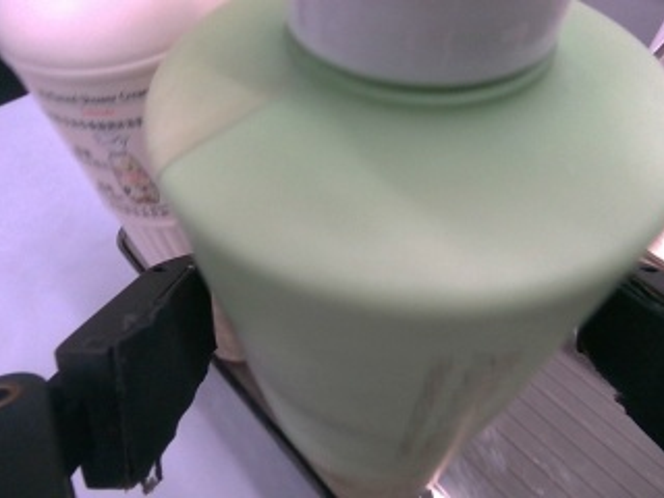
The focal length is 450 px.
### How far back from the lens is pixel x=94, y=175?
About 12.8 cm

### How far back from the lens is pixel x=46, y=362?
About 24.3 cm

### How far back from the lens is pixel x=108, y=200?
About 13.7 cm

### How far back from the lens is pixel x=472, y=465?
About 20.1 cm

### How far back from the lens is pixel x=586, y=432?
About 20.6 cm

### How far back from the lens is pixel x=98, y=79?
About 10.0 cm

